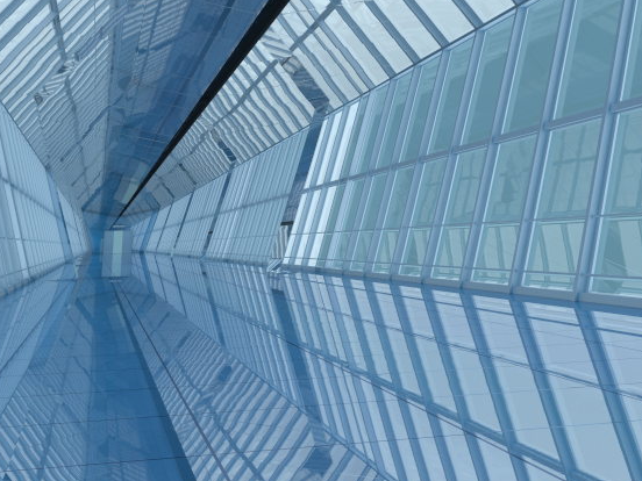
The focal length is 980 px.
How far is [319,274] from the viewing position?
24021 millimetres

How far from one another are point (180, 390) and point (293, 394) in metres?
0.66

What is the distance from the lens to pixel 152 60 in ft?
57.0

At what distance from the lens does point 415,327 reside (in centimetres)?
935

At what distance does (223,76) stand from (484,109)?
1867cm

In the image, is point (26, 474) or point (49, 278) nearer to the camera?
point (26, 474)

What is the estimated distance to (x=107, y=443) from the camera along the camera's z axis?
4443 millimetres

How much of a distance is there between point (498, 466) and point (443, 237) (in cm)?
3028

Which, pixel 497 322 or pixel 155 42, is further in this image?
pixel 155 42

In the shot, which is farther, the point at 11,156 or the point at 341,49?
the point at 11,156

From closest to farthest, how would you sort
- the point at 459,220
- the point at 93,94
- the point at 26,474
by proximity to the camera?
1. the point at 26,474
2. the point at 93,94
3. the point at 459,220

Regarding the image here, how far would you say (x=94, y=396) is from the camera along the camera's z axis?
18.9ft

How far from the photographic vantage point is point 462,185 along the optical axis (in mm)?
34222

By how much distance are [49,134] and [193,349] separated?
2713 cm

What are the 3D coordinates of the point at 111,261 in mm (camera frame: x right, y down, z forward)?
(-10137, 799, 51474)

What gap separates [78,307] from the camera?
13.9 meters

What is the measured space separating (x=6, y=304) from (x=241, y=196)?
3030 cm

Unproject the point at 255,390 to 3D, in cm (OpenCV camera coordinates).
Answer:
(-34, 73, 576)

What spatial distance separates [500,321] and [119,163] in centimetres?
3239

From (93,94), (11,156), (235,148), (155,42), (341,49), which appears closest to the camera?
(155,42)

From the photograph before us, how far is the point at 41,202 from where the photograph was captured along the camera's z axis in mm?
24982

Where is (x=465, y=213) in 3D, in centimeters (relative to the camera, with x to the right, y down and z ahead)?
(475, -86, 3372)

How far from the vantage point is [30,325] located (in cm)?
1091
